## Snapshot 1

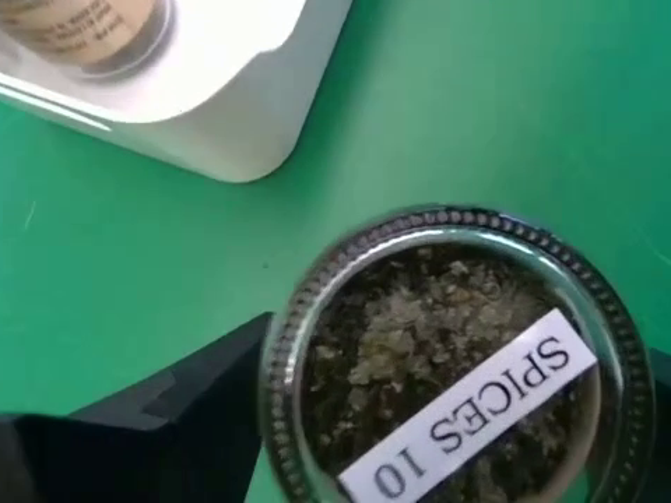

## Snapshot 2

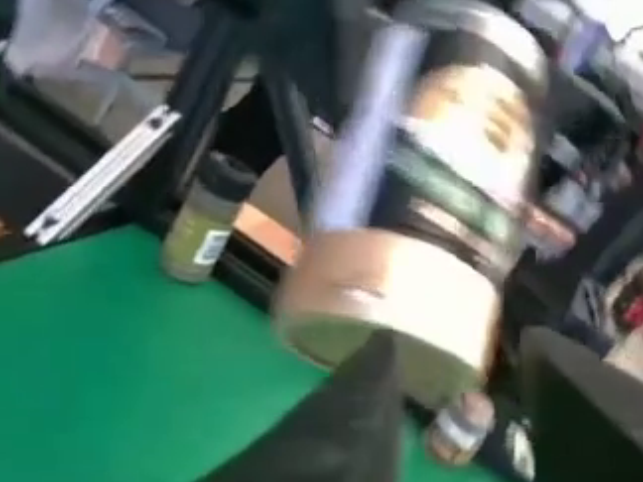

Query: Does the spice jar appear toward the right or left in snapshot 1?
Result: Right
